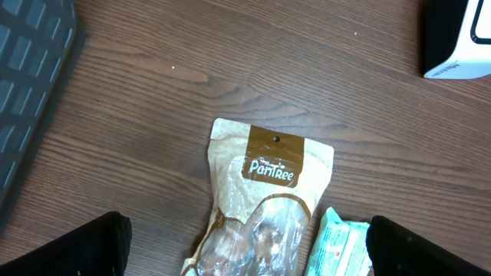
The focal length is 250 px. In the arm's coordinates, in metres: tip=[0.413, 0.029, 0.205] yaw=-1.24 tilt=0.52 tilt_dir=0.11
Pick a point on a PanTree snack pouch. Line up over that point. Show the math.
PanTree snack pouch: pixel (271, 165)
Where the gripper would land: (225, 177)
Error right in the picture ≈ 0.052 m
Error up in the picture ≈ 0.013 m
Picture right, in the arm's axes = (cos(yaw), sin(yaw)) = (cos(-1.24), sin(-1.24)) = (0.325, -0.946)
Picture up, in the arm's axes = (-sin(yaw), cos(yaw)) = (0.946, 0.325)
Move = error right × picture right + error up × picture up = 0.052 × (0.325, -0.946) + 0.013 × (0.946, 0.325) = (0.029, -0.045) m
Goal = tip + move = (0.413, 0.029) + (0.029, -0.045) = (0.442, -0.016) m
Distance to move = √(0.029² + (-0.045)²) = 0.054 m
Lined up before moving (within 0.02 m)? 0.054 ≥ 0.02, so no
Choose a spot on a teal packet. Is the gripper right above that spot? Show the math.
Teal packet: pixel (340, 259)
Where the gripper would land: (225, 177)
Error right in the picture ≈ 0.134 m
Error up in the picture ≈ -0.097 m
Picture right, in the arm's axes = (cos(yaw), sin(yaw)) = (cos(-1.24), sin(-1.24)) = (0.325, -0.946)
Picture up, in the arm's axes = (-sin(yaw), cos(yaw)) = (0.946, 0.325)
Move = error right × picture right + error up × picture up = 0.134 × (0.325, -0.946) + (-0.097) × (0.946, 0.325) = (-0.048, -0.158) m
Goal = tip + move = (0.413, 0.029) + (-0.048, -0.158) = (0.365, -0.129) m
Distance to move = √((-0.048)² + (-0.158)²) = 0.165 m
Lined up (within 0.02 m)? 0.165 ≥ 0.02, so no
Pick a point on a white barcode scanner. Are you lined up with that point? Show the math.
White barcode scanner: pixel (457, 25)
Where the gripper would land: (225, 177)
Error right in the picture ≈ 0.253 m
Error up in the picture ≈ 0.169 m
Picture right, in the arm's axes = (cos(yaw), sin(yaw)) = (cos(-1.24), sin(-1.24)) = (0.325, -0.946)
Picture up, in the arm's axes = (-sin(yaw), cos(yaw)) = (0.946, 0.325)
Move = error right × picture right + error up × picture up = 0.253 × (0.325, -0.946) + 0.169 × (0.946, 0.325) = (0.242, -0.184) m
Goal = tip + move = (0.413, 0.029) + (0.242, -0.184) = (0.655, -0.155) m
Distance to move = √(0.242² + (-0.184)²) = 0.304 m
Lined up (within 0.02 m)? 0.304 ≥ 0.02, so no
